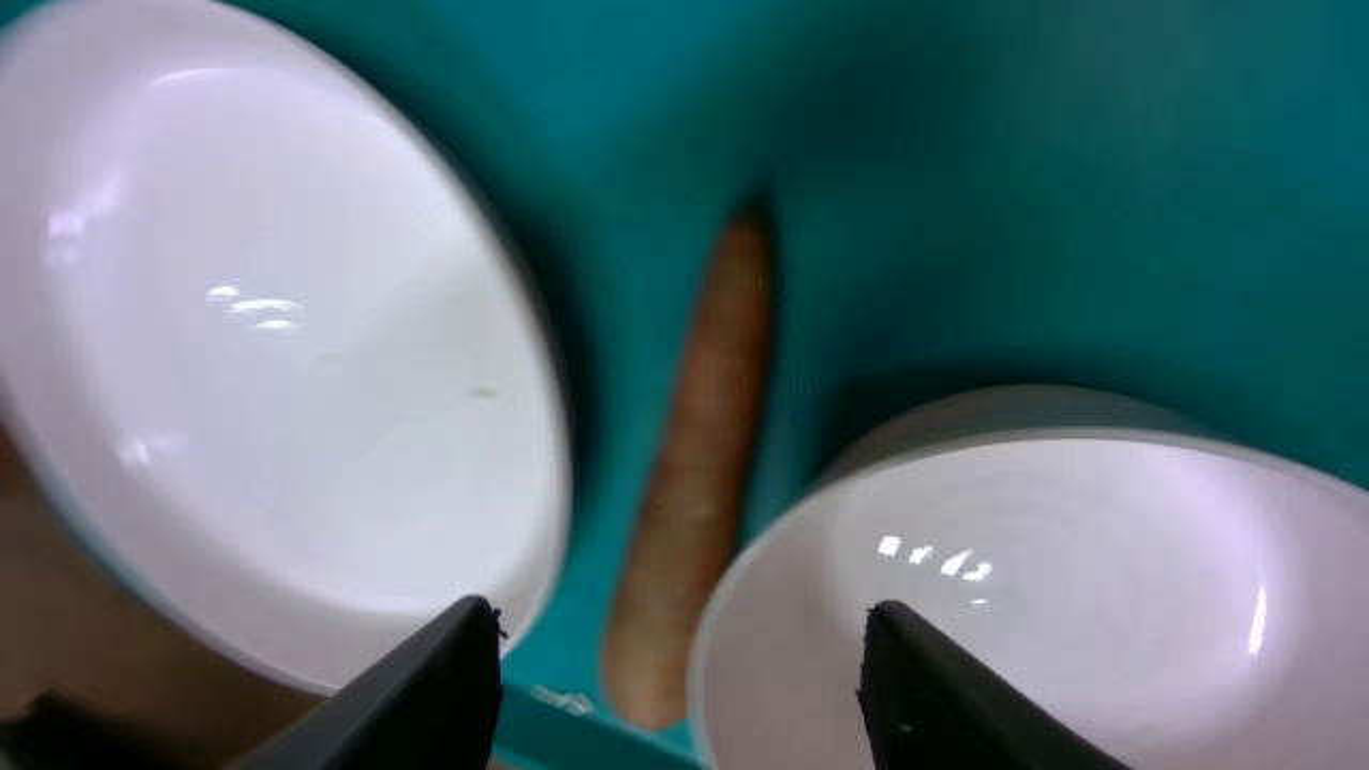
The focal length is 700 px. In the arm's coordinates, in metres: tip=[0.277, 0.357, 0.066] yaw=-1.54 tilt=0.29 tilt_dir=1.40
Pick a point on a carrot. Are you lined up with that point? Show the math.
Carrot: at (691, 503)
Spot straight below the gripper: (752, 459)
Offset right in the picture ≈ -0.011 m
Offset up in the picture ≈ -0.010 m
Picture right, in the arm's axes = (cos(yaw), sin(yaw)) = (cos(-1.54), sin(-1.54)) = (0.031, -1.000)
Picture up, in the arm's axes = (-sin(yaw), cos(yaw)) = (1.000, 0.031)
Move = offset right × picture right + offset up × picture up = -0.011 × (0.031, -1.000) + (-0.010) × (1.000, 0.031) = (-0.010, 0.011) m
Goal = tip + move = (0.277, 0.357) + (-0.010, 0.011) = (0.267, 0.368) m
Length of the move = √((-0.010)² + 0.011²) = 0.015 m
Lined up (within 0.02 m)? 0.015 < 0.02, so yes
